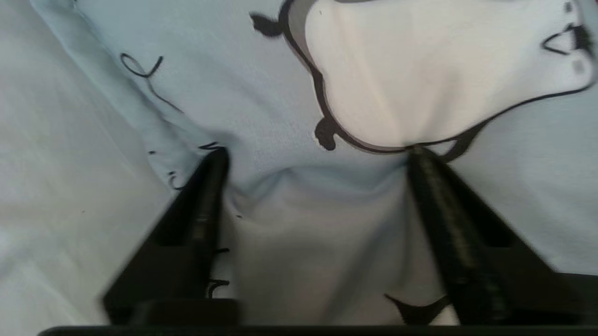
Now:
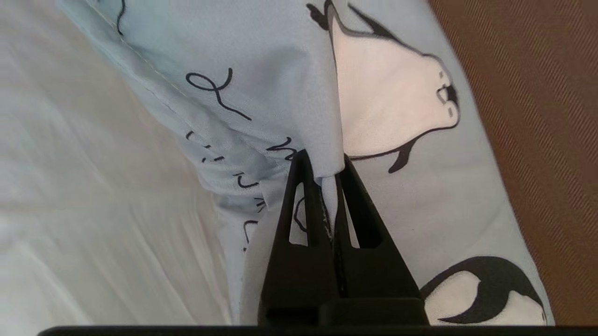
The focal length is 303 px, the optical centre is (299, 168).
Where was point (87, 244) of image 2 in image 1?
[92, 261]
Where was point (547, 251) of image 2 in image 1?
out of view
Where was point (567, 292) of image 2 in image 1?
out of view
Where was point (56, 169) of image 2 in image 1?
[37, 148]
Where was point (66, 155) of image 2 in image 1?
[52, 126]
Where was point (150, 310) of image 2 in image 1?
out of view
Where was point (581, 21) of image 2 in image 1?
out of view
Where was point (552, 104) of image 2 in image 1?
out of view
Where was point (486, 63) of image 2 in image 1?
out of view
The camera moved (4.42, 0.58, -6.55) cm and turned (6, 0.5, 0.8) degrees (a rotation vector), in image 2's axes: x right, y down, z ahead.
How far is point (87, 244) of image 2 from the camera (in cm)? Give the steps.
Same point in image 1: (92, 261)
Lens distortion: small
Corrected for the turn = (92, 261) rotated by (-6, -0.5, -0.8) degrees = (81, 301)
Parallax in y = 301 − 244 = 57 px
Pixels from centre = 301 − 168 = 133 px
Depth = (focal length × move down − pixels from centre × move ahead) / parallax = (303 × 0.58 − 133 × (-6.55)) / 57 = (175.74 − (-871.15)) / 57 = 1046.89 / 57 = 18.4 cm
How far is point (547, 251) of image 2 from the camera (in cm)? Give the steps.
Same point in image 1: out of view, so can't triangulate
Depth by eye ≈ 31.4 cm
